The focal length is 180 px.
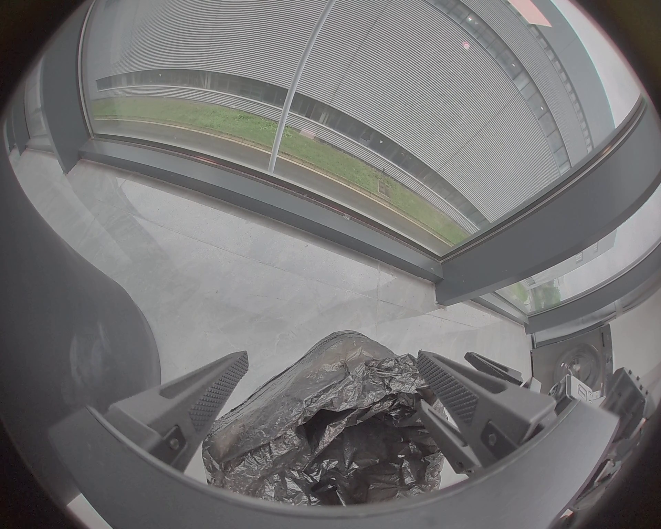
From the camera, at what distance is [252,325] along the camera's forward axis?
1.038 feet

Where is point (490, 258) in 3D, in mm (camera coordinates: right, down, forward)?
(473, -23, 421)

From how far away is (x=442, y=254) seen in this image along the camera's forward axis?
1.913 ft

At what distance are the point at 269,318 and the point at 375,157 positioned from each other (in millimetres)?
405

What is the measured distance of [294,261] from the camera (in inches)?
16.05

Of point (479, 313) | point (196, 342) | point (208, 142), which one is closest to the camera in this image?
point (196, 342)

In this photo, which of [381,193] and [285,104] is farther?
[381,193]

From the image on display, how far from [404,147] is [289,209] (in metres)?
0.29

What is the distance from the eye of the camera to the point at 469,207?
15.79 inches

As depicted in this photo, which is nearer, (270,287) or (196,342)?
(196,342)

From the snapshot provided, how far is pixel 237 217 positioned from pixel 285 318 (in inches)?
10.25

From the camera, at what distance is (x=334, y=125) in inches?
11.74

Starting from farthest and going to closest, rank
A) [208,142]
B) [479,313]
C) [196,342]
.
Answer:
[479,313] > [208,142] > [196,342]

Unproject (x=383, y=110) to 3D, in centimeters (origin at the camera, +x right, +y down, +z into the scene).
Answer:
(9.6, -29.0, 25.9)

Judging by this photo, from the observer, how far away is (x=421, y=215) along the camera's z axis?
1.520 ft

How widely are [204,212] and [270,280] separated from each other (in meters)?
0.23

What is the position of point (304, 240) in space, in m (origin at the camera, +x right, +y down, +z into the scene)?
(-0.066, -0.065, 0.441)

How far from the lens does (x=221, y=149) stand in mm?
348

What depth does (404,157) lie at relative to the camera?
0.33 m

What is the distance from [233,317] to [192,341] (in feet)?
0.30

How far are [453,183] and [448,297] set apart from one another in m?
0.36

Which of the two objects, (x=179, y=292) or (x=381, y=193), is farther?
(x=381, y=193)

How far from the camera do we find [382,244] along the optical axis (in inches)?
19.22
